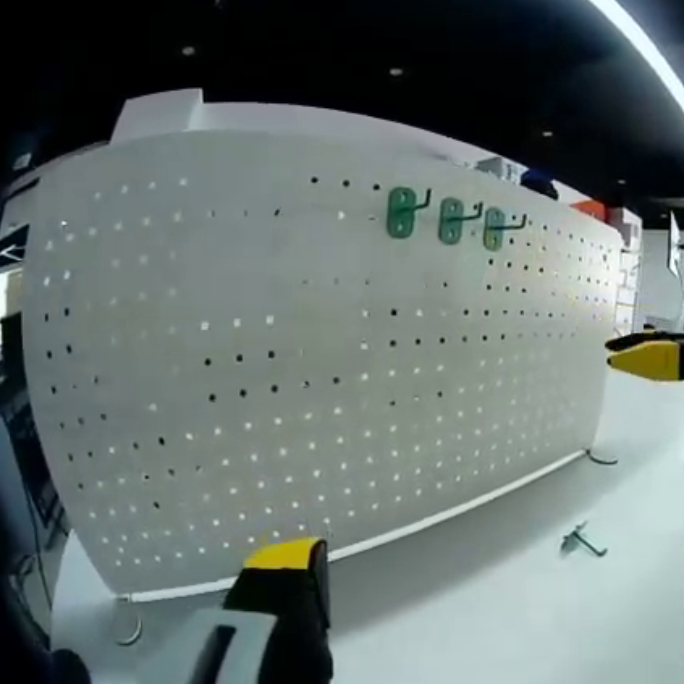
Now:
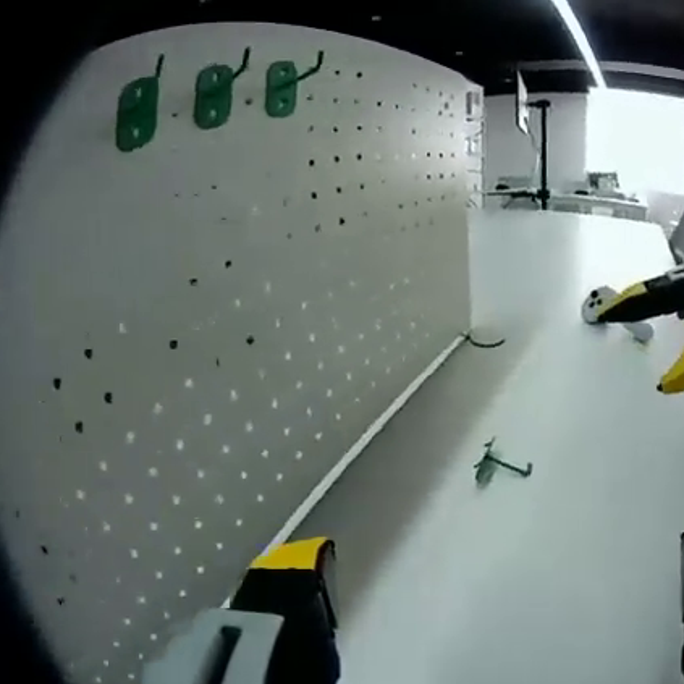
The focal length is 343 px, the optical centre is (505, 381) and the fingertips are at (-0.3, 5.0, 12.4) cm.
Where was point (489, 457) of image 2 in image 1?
[576, 535]
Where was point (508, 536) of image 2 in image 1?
[569, 591]
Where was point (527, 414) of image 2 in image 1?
[619, 514]
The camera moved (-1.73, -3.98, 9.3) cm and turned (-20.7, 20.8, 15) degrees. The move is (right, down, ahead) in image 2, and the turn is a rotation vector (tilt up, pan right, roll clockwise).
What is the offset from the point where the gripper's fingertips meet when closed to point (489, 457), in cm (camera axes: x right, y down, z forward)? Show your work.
Match in image 1: (576, 535)
Lens distortion: too large to triangulate
Estimated depth ≈ 29.1 cm
Right of the camera ≈ -1.4 cm
Down from the camera ≈ 6.6 cm
From the fingertips = (right, down, depth) − fingertips = (-1.4, 6.6, 29.1) − (-0.3, 5.0, 12.4) = (-1.1, 1.6, 16.7) cm
If I closed now, would that point be between the fingertips? no
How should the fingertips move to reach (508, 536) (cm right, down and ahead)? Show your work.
Match in image 1: (569, 591)
Lens distortion: too large to triangulate
Estimated depth ≈ 23.9 cm
Right of the camera ≈ 0.2 cm
Down from the camera ≈ 11.6 cm
From the fingertips = (right, down, depth) − fingertips = (0.2, 11.6, 23.9) − (-0.3, 5.0, 12.4) = (0.5, 6.6, 11.5) cm
If I closed now, would that point be between the fingertips? no
